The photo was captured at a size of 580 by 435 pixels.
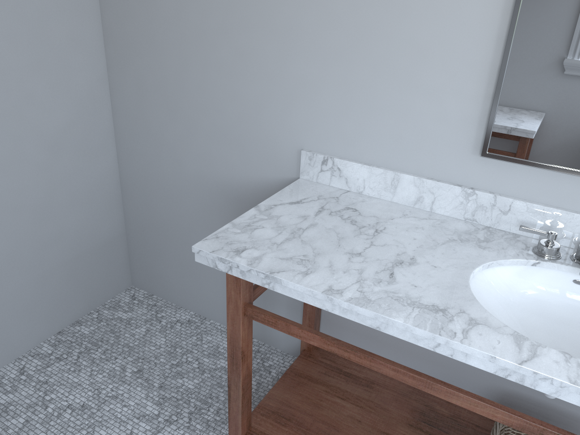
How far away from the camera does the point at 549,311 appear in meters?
1.41

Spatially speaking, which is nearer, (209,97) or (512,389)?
(512,389)

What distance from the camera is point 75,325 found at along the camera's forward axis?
7.90 ft

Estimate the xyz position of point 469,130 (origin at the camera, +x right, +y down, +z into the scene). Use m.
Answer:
(0.55, -0.26, 1.53)

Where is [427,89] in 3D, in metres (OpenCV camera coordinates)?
(0.42, -0.39, 1.54)

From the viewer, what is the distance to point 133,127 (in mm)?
2262

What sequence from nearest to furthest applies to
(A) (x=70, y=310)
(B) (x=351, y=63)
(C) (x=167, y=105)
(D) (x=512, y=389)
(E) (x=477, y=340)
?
(E) (x=477, y=340)
(B) (x=351, y=63)
(D) (x=512, y=389)
(C) (x=167, y=105)
(A) (x=70, y=310)

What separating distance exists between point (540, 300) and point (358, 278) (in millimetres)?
561

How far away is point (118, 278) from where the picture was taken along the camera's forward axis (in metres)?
2.62

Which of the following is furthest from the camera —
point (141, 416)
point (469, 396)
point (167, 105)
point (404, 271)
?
point (167, 105)

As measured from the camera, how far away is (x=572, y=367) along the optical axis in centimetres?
103

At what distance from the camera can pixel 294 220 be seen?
1568mm

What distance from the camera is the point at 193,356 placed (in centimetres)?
225

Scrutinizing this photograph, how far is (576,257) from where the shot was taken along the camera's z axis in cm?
141

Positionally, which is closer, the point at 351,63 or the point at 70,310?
the point at 351,63

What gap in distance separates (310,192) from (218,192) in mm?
532

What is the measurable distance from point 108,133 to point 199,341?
105cm

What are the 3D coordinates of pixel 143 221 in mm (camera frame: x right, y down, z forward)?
(-723, 18, 2472)

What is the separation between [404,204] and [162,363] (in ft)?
4.17

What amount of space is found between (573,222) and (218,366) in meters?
1.50

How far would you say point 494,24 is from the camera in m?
1.39

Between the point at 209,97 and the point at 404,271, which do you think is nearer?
the point at 404,271

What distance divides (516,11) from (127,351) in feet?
6.54
